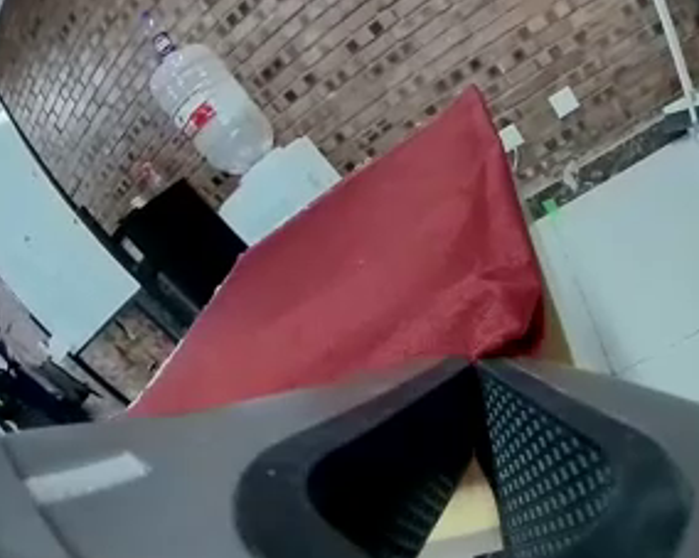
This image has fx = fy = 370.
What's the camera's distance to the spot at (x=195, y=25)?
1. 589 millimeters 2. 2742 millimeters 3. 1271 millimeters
3

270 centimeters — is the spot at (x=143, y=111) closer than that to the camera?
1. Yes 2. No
1

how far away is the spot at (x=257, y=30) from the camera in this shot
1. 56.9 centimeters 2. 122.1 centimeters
2

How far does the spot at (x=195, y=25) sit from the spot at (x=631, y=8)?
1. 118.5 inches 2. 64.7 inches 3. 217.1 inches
2

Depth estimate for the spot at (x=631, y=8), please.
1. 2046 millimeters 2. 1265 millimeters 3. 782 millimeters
3

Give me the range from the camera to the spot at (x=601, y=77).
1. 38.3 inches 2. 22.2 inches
1

